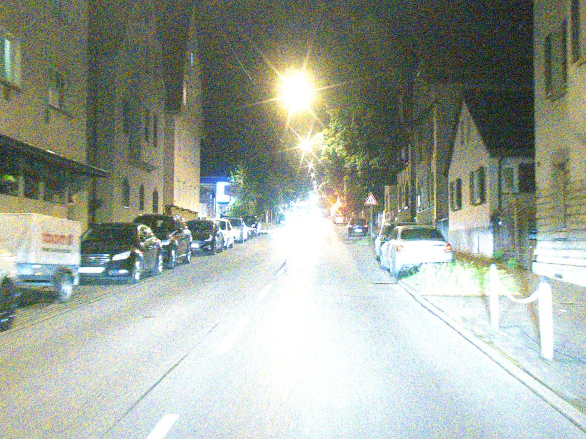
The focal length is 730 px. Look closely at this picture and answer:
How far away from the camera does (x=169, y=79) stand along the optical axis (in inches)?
1578

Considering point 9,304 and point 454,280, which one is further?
point 454,280

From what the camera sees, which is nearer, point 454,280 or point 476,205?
point 454,280

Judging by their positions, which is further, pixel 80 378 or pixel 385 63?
pixel 385 63

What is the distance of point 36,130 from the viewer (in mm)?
22673

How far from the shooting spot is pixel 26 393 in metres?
6.99

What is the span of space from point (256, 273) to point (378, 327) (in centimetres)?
1106

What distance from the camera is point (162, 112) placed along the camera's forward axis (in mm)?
37594

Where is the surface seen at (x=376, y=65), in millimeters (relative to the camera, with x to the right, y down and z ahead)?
(4636, -8192, 40644)

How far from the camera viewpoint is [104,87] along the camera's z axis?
102 ft

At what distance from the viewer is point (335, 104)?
44.6 meters

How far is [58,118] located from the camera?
80.6 ft

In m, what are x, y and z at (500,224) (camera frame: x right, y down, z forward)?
(7.48, 0.17, 25.91)

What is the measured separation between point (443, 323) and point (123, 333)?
15.8 feet

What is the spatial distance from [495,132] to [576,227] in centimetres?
1045

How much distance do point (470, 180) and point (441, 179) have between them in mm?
8138

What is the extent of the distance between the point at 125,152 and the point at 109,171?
1.84 meters

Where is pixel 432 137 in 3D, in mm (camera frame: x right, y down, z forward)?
(7863, -4372, 40772)

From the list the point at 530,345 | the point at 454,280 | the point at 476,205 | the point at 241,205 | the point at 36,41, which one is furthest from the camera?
the point at 241,205

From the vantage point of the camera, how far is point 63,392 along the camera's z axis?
691 centimetres

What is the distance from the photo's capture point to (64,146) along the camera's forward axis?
25.1 m

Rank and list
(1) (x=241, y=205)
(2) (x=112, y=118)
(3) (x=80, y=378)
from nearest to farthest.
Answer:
(3) (x=80, y=378), (2) (x=112, y=118), (1) (x=241, y=205)

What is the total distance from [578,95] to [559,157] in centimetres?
361
